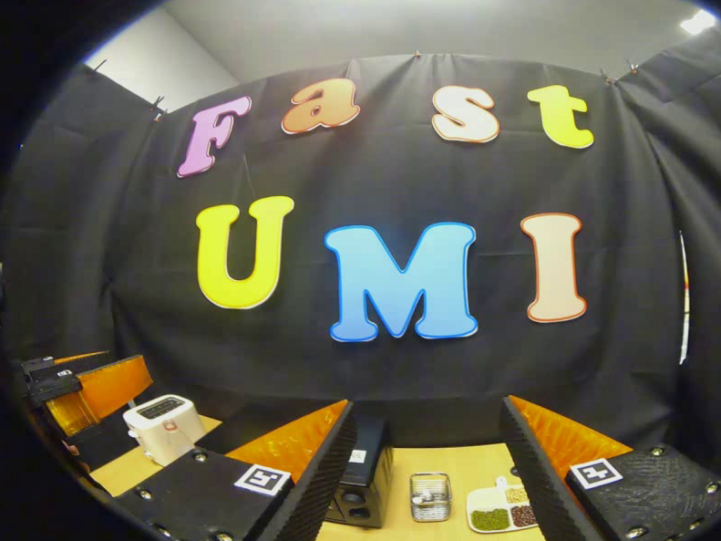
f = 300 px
Q: Which is at a greater distance from the camera, the surface at column 451, row 419 or the surface at column 295, row 181? Answer in a sentence.
A: That's the surface at column 295, row 181.
Q: Which is at a greater distance from the camera, the surface at column 521, row 135 or the surface at column 244, row 116? Answer in a sentence.
A: That's the surface at column 244, row 116.
Q: Checking: how far is the surface at column 337, row 364 from my camera right now? A rough figure will do. Answer in a sentence.
A: It's roughly 64 cm from the lens.
Q: does the surface at column 294, row 362 sit further than 100 cm away from the lens
True or false?
A: False.
Q: Let me know the depth of the surface at column 335, row 185. A rough figure will do. Tell me briefly.
A: About 67 cm from the camera.
